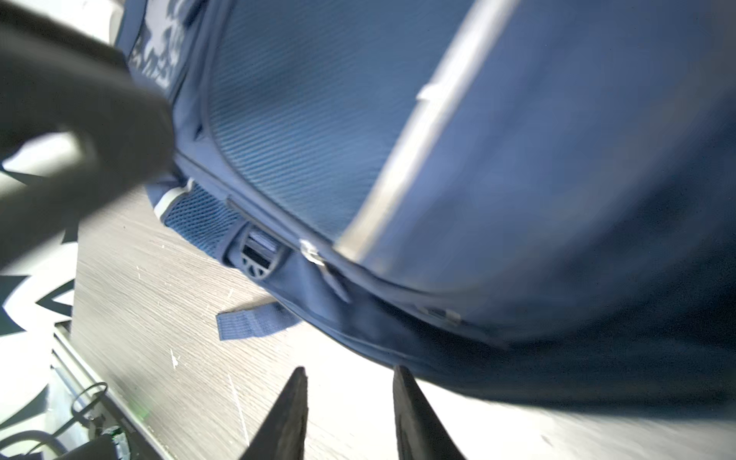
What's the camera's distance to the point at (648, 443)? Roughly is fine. Around 12 cm.
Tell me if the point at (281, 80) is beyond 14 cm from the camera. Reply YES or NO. NO
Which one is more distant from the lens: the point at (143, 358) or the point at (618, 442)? The more distant is the point at (143, 358).
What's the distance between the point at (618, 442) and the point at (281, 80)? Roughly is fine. That's roughly 21 cm.
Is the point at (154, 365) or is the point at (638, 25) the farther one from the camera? It's the point at (154, 365).
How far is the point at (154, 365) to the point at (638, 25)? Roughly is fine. About 46 cm.
